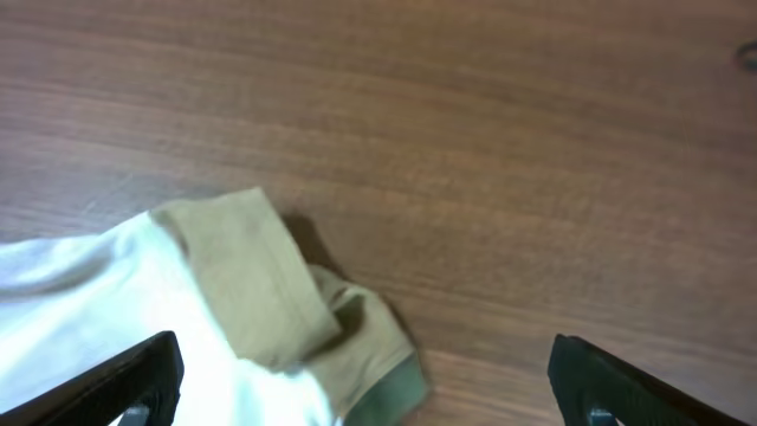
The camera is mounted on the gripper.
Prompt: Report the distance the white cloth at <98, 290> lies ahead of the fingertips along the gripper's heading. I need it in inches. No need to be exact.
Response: 3 inches

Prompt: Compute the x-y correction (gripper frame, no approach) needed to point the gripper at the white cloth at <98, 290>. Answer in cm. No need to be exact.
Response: Left 12 centimeters, then down 3 centimeters

